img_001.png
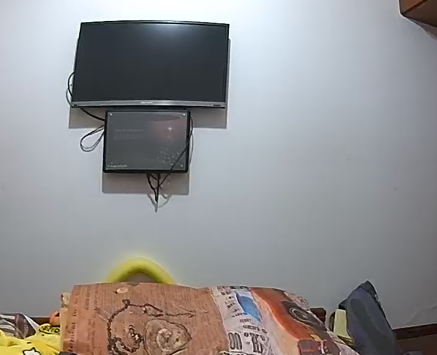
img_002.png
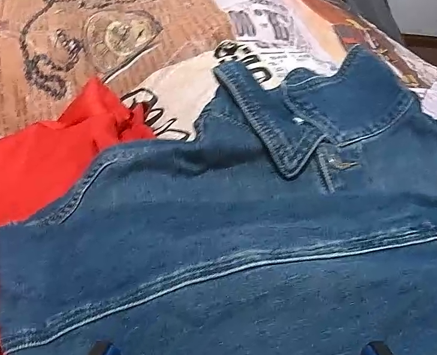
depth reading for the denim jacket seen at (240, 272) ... 0.19 metres.
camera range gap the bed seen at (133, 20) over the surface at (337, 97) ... 0.22 metres.
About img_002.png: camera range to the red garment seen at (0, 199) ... 0.28 metres.
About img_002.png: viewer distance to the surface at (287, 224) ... 0.22 metres.
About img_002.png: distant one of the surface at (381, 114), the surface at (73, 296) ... The surface at (381, 114).
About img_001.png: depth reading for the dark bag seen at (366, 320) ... 1.63 metres.
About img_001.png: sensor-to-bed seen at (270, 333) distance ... 0.84 metres.
